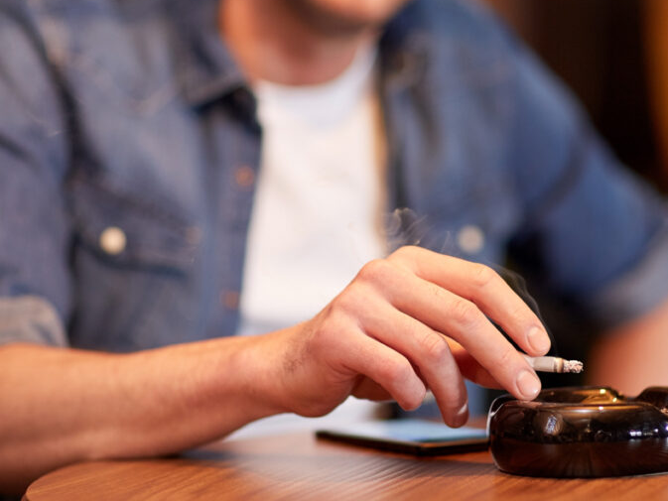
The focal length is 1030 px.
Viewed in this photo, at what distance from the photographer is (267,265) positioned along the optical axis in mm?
1343

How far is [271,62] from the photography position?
1.41m

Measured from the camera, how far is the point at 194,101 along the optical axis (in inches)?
53.4

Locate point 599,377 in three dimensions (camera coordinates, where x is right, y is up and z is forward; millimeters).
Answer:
(415, -199, 1603)

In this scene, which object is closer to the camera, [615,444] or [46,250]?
[615,444]

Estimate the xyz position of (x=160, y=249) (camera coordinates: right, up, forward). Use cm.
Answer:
(-21, 0, 130)

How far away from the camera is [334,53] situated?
1.42m

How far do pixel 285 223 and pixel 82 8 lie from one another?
1.25 feet

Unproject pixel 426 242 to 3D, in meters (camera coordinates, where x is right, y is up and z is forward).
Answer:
(0.13, 0.01, 1.43)

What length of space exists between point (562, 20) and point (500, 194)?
7.03 feet

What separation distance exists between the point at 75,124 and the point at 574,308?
0.82m

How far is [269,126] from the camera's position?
4.61 feet

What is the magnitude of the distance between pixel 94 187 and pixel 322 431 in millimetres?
536

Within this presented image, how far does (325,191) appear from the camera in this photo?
1.41m

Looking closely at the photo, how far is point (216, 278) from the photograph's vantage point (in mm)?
1313

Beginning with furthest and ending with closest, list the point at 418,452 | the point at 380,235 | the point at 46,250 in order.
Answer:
the point at 380,235 > the point at 46,250 > the point at 418,452

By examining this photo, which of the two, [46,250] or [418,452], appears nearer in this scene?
[418,452]

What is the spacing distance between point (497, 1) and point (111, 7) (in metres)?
2.18

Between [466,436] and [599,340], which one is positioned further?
[599,340]

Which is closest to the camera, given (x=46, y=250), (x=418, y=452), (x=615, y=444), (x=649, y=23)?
(x=615, y=444)

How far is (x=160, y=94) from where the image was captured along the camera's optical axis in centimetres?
135

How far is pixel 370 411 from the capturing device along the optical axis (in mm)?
1245

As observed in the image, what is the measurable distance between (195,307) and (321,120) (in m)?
0.32
